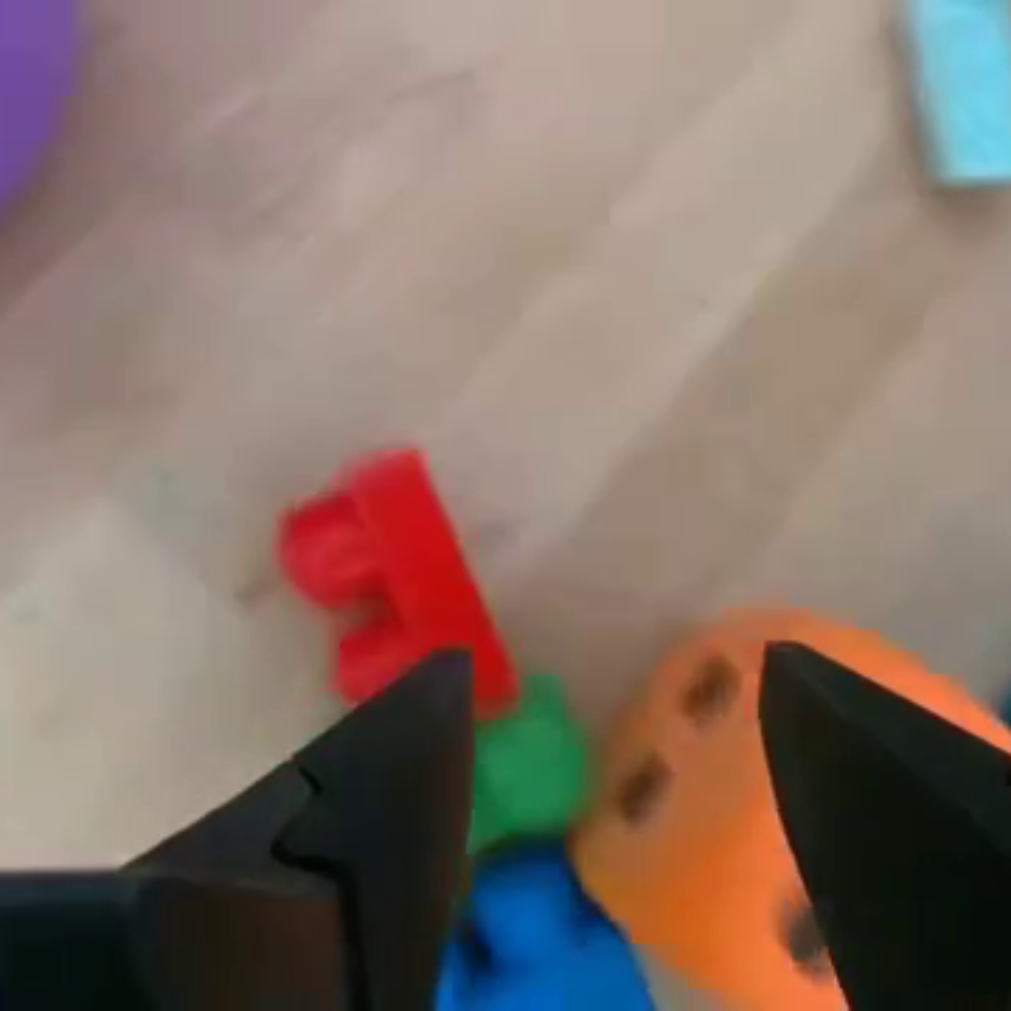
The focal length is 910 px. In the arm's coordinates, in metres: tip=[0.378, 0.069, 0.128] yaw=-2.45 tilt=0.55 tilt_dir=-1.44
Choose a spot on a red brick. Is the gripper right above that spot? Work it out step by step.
Red brick: pixel (394, 571)
Going straight down, the gripper lands at: (414, 643)
Gap right in the image ≈ -0.010 m
Gap up in the image ≈ 0.016 m
Image right, in the arm's axes = (cos(yaw), sin(yaw)) = (cos(-2.45), sin(-2.45)) = (-0.770, -0.638)
Image up, in the arm's axes = (-sin(yaw), cos(yaw)) = (0.638, -0.770)
Move = gap right · image right + gap up · image up = -0.010 · (-0.770, -0.638) + 0.016 · (0.638, -0.770) = (0.018, -0.006) m
Goal = tip + move = (0.378, 0.069) + (0.018, -0.006) = (0.396, 0.063) m
Distance to move = √(0.018² + (-0.006)²) = 0.019 m
Lined up (within 0.02 m)? 0.019 < 0.02, so yes
